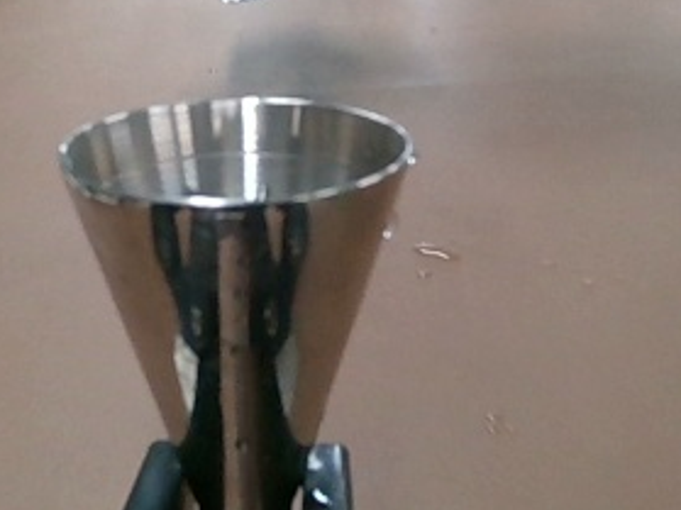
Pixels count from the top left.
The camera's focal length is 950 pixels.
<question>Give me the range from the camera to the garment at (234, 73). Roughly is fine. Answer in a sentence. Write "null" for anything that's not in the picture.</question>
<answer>null</answer>
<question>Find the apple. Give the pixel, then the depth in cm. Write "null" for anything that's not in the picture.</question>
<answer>null</answer>
